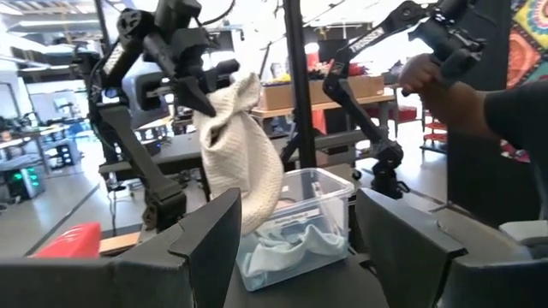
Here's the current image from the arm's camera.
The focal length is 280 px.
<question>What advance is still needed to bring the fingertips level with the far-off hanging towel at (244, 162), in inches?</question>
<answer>Around 11.5 inches.</answer>
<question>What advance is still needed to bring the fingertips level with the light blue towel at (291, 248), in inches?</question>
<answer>Around 11.6 inches.</answer>
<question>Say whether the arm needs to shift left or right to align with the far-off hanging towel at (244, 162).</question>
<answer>Left.</answer>
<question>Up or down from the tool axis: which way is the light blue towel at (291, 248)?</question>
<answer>Down.</answer>
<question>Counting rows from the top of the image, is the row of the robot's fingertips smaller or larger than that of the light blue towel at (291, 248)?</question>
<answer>Smaller.</answer>
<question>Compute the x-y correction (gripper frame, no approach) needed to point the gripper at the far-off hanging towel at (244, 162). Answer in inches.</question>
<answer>Left: 2.3 inches, down: 3.8 inches.</answer>
